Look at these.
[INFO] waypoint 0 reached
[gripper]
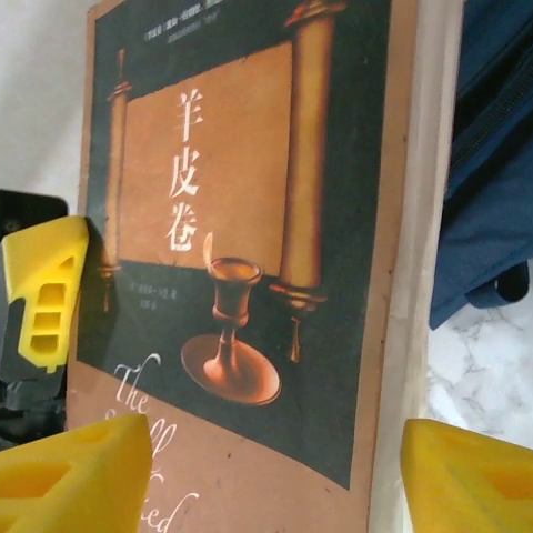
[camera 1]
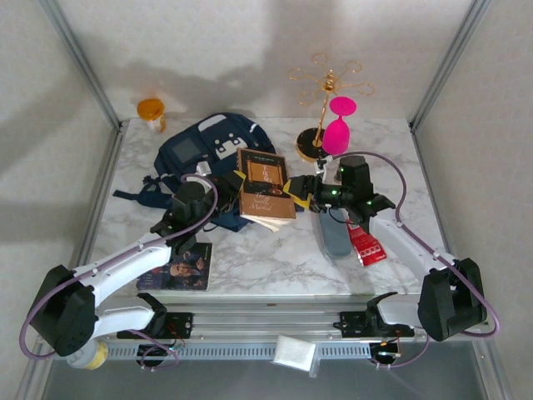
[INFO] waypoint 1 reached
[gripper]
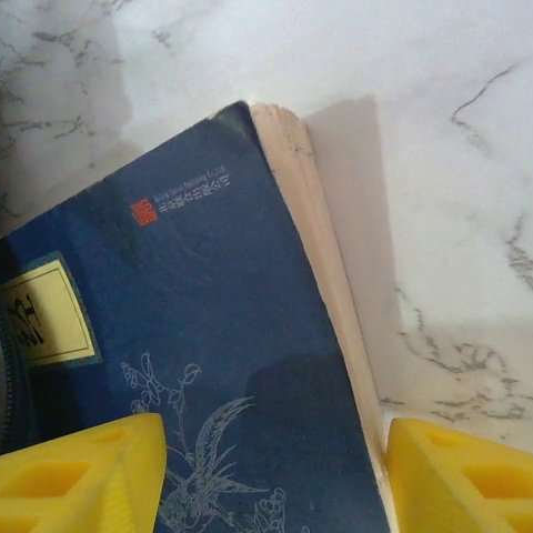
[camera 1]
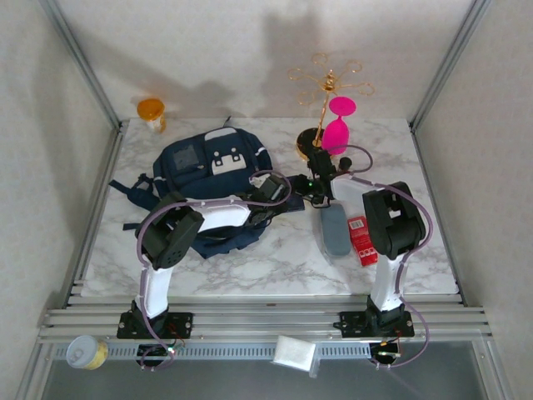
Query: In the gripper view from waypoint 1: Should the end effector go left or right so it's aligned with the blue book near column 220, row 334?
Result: left
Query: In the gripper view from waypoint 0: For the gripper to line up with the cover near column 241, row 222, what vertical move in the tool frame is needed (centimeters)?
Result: 3.5 up
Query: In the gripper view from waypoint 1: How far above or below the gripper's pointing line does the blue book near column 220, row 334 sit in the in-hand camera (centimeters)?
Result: 1.5 up
